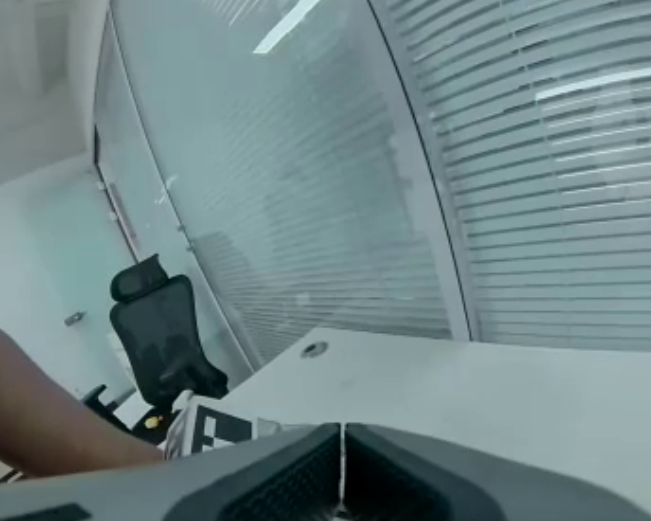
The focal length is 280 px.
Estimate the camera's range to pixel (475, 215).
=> It's about 390 millimeters away.
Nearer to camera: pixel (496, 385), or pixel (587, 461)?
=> That would be pixel (587, 461).
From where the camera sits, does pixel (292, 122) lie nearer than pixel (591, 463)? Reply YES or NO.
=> NO
